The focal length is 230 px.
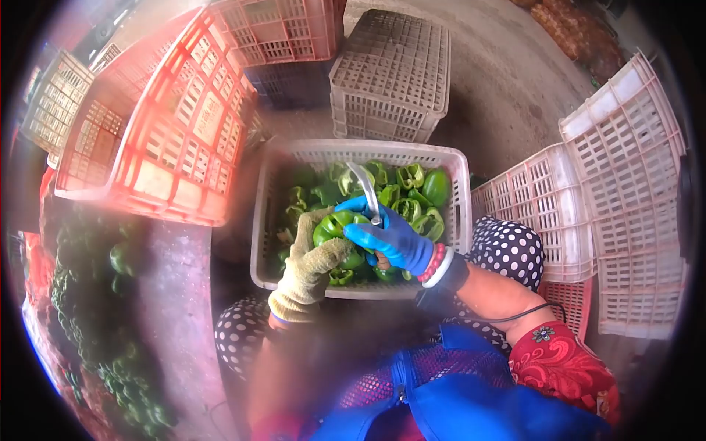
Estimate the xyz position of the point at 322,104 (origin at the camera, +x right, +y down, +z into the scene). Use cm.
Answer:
(-11.6, -41.3, 84.6)

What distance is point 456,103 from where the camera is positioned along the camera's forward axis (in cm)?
86.2

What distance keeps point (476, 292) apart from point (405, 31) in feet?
2.690

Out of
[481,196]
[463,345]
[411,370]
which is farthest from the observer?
[481,196]

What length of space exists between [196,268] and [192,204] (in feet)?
0.596

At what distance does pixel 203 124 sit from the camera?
0.995ft

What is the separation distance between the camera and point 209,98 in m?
0.301

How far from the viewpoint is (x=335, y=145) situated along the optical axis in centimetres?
52.0

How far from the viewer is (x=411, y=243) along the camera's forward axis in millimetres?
292

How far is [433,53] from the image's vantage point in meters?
0.583

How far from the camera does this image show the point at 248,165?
581 mm

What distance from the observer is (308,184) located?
597mm

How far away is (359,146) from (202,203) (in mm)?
362

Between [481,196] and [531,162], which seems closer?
[531,162]

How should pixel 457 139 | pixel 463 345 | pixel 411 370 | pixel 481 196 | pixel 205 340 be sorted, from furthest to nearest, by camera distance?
pixel 457 139 > pixel 481 196 > pixel 205 340 > pixel 463 345 > pixel 411 370

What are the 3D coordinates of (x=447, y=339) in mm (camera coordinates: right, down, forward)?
(147, 201, 278)

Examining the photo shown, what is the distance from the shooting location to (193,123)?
0.863ft

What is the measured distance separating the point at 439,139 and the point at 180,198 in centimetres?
93.6

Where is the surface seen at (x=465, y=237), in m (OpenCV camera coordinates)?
(0.271, 0.074, 0.483)

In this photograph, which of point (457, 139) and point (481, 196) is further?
point (457, 139)

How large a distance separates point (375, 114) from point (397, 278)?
18.40 inches

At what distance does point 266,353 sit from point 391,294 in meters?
0.295

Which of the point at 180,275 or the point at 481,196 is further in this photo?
the point at 481,196
